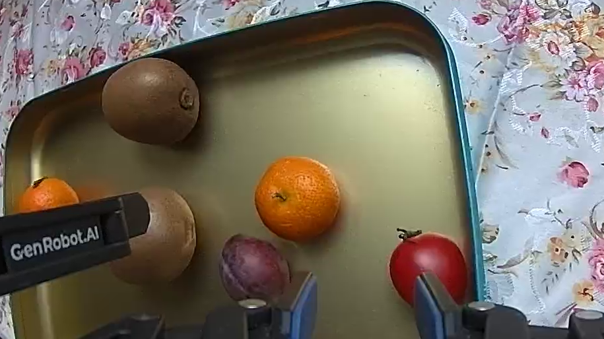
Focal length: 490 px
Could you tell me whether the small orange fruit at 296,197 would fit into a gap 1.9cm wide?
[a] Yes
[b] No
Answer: [b]
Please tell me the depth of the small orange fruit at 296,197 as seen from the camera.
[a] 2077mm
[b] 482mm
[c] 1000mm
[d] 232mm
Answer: [d]
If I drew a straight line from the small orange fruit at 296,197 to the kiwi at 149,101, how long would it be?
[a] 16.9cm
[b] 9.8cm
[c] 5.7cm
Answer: [b]
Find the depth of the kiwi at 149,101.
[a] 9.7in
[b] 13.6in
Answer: [a]
